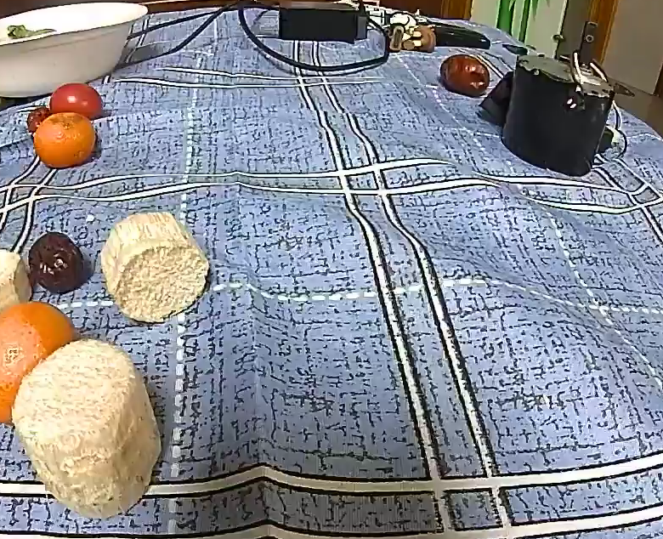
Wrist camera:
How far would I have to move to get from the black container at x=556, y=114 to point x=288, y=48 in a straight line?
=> Just about 235 millimetres.
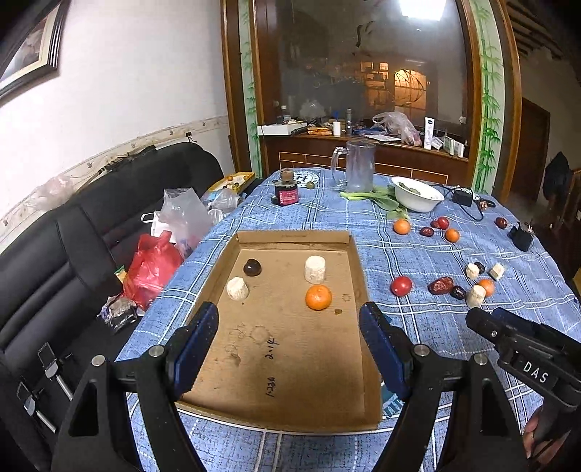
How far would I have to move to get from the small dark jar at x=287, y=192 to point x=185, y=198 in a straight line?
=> Just about 461 millimetres.
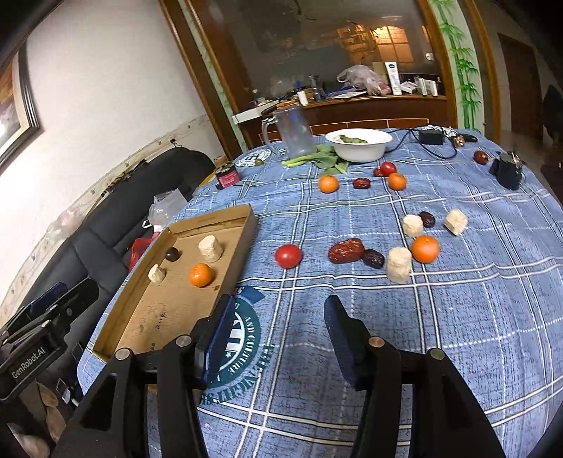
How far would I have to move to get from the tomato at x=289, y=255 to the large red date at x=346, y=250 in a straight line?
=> Just about 69 millimetres.
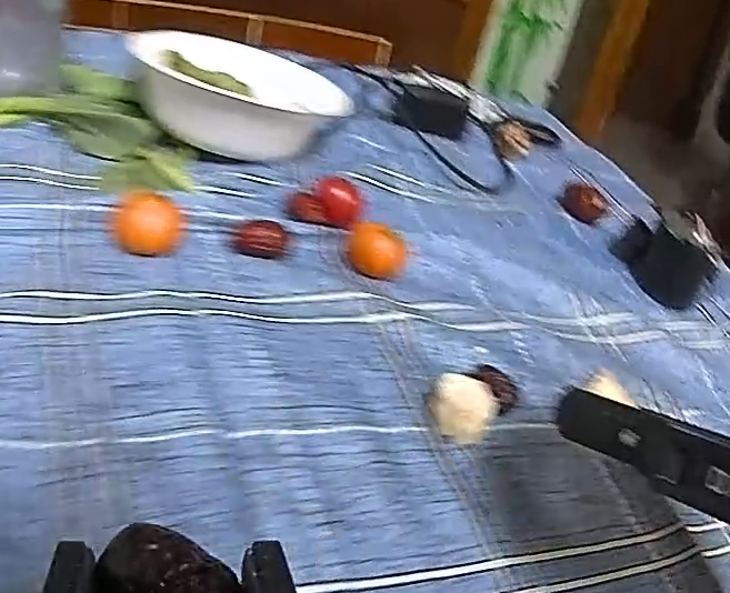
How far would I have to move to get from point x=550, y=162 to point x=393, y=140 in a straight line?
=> Just about 187 millimetres.
